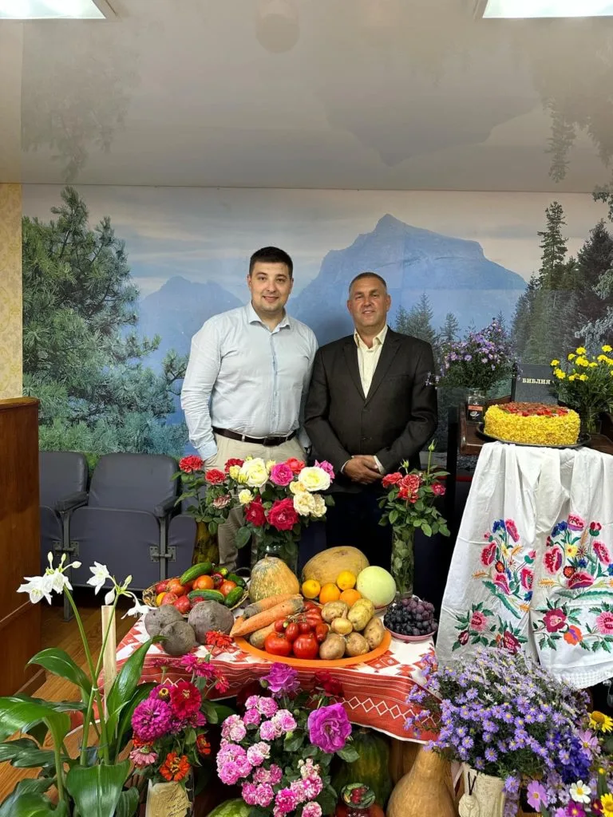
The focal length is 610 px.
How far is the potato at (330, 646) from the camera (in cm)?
169.3
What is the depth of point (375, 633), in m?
1.786
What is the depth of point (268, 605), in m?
1.839
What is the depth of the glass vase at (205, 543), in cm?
232.4
